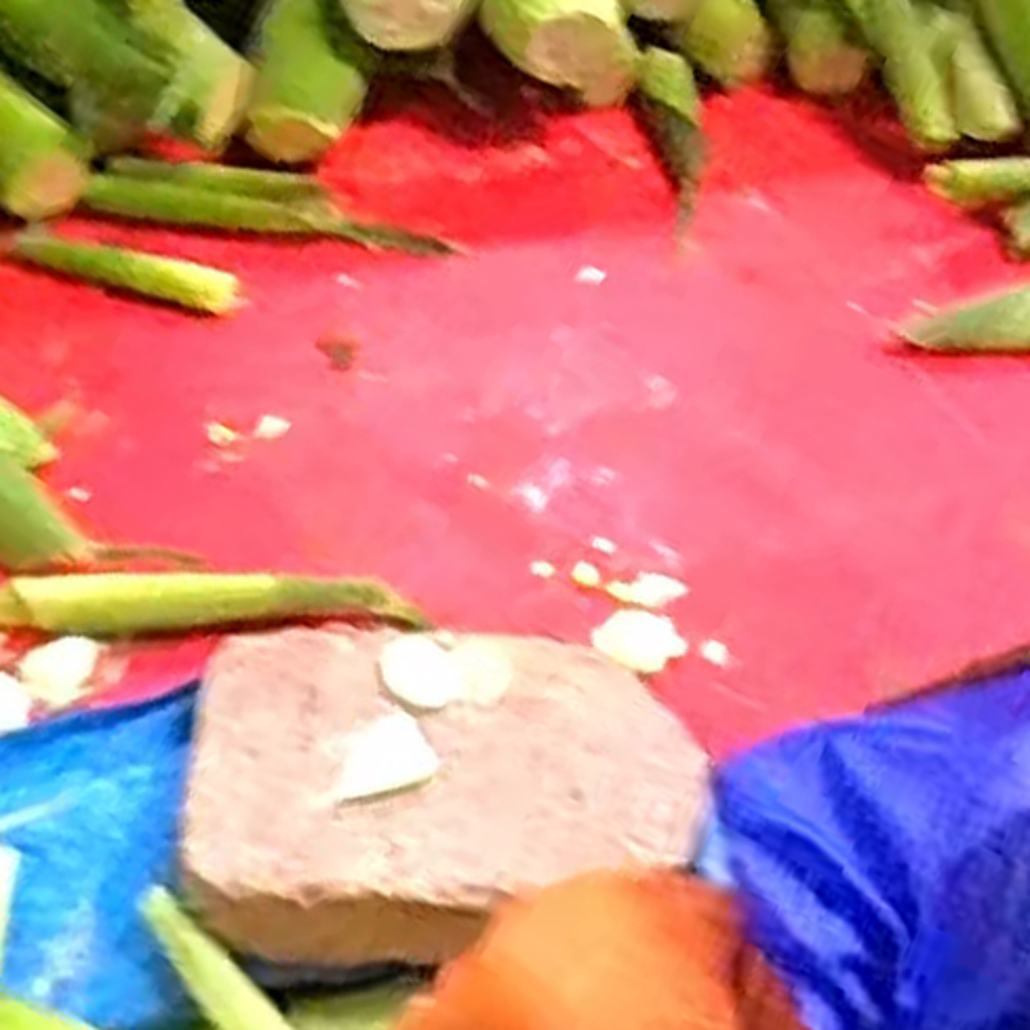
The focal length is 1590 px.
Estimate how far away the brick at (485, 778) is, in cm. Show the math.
Endpoints: (181, 801), (708, 801)
Actual size ≈ 19.4 cm
Size in pixels = 708 − 181 = 527 px
Depth = focal length × actual size / size in pixels = 1590 × 19.4 / 527 = 58.5 cm
